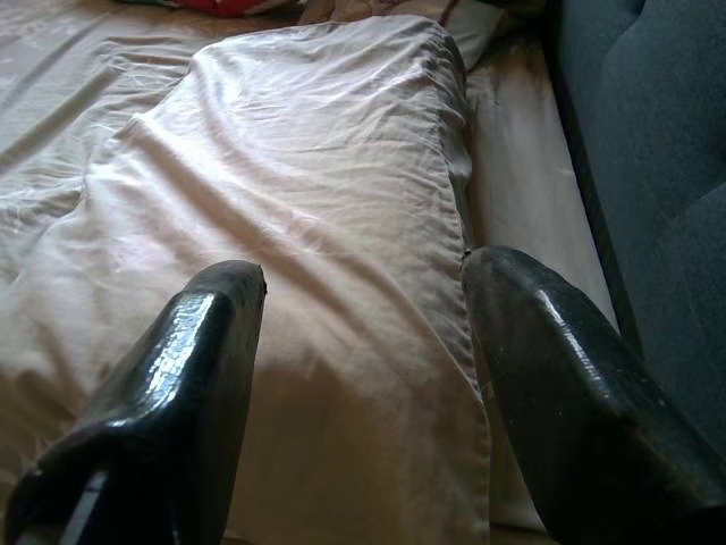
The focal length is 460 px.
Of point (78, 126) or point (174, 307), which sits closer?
point (174, 307)

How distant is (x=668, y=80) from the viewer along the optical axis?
352 mm

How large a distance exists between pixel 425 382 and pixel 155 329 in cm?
20.1

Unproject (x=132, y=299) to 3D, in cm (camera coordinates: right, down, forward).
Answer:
(-15.7, 2.3, 31.4)

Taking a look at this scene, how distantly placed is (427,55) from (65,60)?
74.6 cm

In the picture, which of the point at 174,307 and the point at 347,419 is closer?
the point at 174,307

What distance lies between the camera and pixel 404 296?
27.3 centimetres

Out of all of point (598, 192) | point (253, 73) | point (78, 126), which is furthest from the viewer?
point (78, 126)

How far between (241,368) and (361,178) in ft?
1.008

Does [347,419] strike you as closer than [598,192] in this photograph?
Yes

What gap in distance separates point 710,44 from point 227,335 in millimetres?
381

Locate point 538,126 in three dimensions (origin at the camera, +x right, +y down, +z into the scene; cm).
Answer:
(25.9, -20.2, 65.4)

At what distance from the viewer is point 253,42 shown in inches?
25.29

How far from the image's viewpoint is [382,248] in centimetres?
30.8

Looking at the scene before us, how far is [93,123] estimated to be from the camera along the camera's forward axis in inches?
28.41

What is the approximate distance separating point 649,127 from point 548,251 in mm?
157

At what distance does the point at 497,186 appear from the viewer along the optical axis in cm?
56.1

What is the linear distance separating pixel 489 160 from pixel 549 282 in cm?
55.5

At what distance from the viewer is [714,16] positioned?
0.993ft

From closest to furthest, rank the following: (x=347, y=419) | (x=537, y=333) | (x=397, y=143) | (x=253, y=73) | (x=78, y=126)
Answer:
1. (x=537, y=333)
2. (x=347, y=419)
3. (x=397, y=143)
4. (x=253, y=73)
5. (x=78, y=126)

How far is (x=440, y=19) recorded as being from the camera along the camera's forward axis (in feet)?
2.510

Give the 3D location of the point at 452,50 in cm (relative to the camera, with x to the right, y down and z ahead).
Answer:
(12.2, -28.4, 59.7)

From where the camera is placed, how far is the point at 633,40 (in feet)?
1.397
